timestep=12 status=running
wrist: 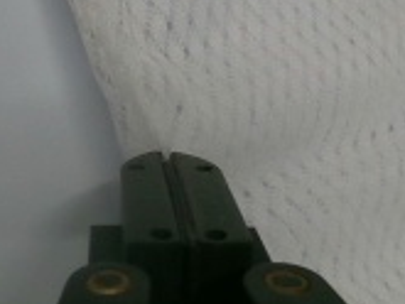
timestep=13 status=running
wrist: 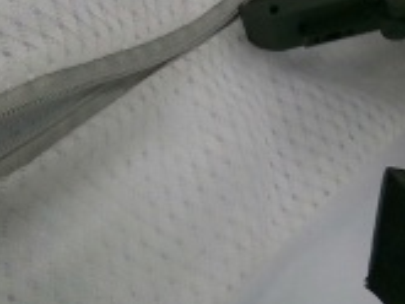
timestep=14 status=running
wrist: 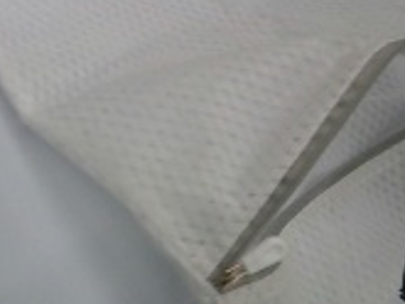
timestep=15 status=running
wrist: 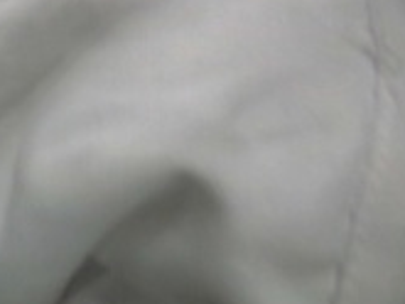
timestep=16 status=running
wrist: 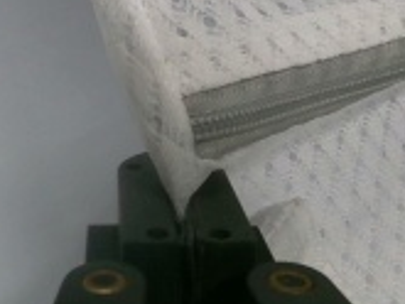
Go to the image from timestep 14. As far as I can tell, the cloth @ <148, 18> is 11.9 in from the camera.
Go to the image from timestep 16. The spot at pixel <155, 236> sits 3.2 in from the camera.
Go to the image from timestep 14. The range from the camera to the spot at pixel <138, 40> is 11.5 in.
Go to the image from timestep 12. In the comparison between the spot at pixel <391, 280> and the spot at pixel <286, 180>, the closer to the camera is the spot at pixel <286, 180>.
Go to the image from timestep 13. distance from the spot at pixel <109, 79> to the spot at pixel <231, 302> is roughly 3.0 in
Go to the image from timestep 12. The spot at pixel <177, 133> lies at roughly 4.6 in from the camera.
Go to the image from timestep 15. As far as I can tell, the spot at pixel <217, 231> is 2.7 in from the camera.
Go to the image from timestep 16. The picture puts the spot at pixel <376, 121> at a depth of 7.2 in.
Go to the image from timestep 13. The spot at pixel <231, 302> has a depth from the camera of 6.3 in.
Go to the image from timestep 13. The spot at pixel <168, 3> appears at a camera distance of 6.9 in.
